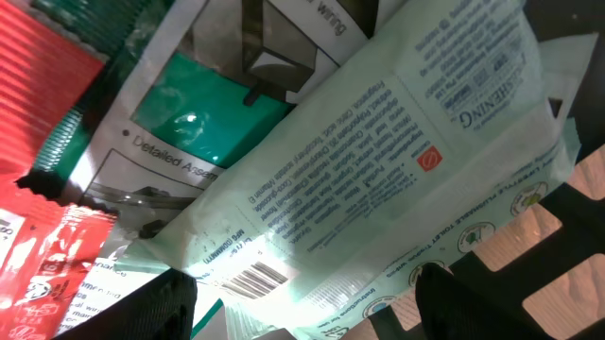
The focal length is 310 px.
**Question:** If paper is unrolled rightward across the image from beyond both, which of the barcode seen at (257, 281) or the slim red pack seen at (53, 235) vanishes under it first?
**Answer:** The slim red pack.

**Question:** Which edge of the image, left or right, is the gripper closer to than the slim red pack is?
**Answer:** Right.

